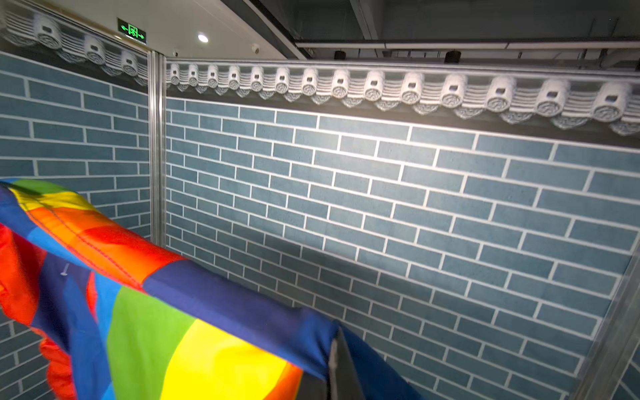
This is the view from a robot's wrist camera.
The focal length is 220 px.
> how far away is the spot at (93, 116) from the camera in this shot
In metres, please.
About 0.634 metres.
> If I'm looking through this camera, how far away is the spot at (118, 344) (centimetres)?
About 15.1 centimetres.
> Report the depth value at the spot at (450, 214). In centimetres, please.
About 50.1 centimetres.
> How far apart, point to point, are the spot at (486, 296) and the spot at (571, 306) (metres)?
About 0.140 metres.
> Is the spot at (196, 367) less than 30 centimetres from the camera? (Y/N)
Y.
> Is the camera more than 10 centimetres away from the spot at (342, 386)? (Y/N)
N.
